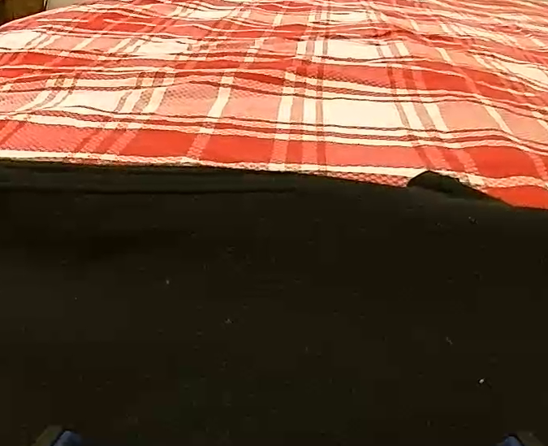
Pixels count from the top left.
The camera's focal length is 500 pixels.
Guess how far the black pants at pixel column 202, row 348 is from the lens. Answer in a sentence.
The depth is 114 mm.
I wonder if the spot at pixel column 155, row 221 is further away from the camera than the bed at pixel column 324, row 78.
No
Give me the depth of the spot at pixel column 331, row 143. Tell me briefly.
236 mm.
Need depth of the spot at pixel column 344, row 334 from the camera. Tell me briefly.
About 118 mm from the camera.
